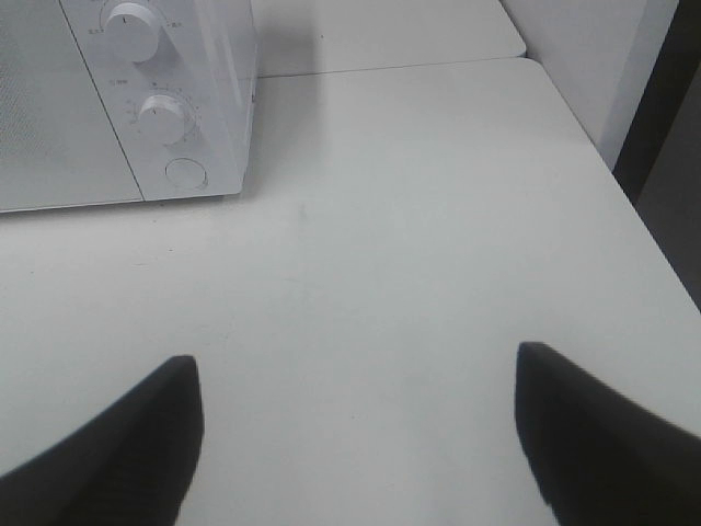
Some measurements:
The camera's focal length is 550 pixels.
the spot at pixel column 101, row 132 depth estimate: 45.7 centimetres
the spot at pixel column 662, row 26 camera range: 48.5 centimetres
viewer distance to the spot at pixel column 211, row 149: 47.8 centimetres
the spot at pixel column 45, row 172 depth: 48.4 centimetres
which nearer the spot at pixel column 584, row 92 vs the spot at pixel column 311, row 295: the spot at pixel column 311, row 295
depth reading for the spot at pixel column 112, row 366: 41.8 centimetres
